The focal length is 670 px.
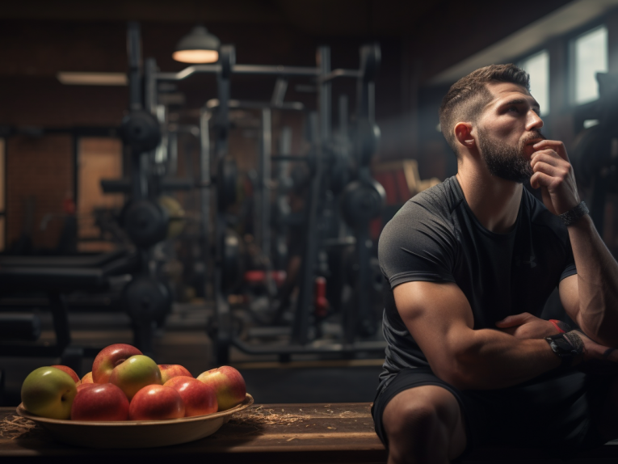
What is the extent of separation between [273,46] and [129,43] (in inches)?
242

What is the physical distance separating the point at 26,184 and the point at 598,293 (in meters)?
11.1

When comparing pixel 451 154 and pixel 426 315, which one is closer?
pixel 426 315

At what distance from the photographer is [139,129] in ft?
12.6

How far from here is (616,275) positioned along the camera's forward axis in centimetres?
129

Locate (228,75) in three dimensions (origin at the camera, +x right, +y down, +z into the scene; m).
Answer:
(-0.45, -0.88, 3.77)

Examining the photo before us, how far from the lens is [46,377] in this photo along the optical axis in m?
1.21

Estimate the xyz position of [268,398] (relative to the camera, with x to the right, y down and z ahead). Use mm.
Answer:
(-183, 754, 3052)

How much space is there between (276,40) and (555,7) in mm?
4214

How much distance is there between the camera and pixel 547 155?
1.27 m

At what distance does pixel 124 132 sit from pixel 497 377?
3076 mm

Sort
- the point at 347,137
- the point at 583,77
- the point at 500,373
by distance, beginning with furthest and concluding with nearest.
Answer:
1. the point at 583,77
2. the point at 347,137
3. the point at 500,373

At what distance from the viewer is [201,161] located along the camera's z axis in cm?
641

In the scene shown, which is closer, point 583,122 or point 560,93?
point 583,122

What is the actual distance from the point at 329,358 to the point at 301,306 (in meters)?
0.35

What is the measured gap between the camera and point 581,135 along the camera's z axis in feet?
9.49

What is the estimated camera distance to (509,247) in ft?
4.49

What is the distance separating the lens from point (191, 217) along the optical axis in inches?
246

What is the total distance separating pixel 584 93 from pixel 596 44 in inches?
21.7

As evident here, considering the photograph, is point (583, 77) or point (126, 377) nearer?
point (126, 377)

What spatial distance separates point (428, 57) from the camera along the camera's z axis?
994 cm

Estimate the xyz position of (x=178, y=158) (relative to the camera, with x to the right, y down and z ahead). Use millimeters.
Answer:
(-2447, -1375, 12638)

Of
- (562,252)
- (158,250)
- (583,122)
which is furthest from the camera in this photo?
(158,250)
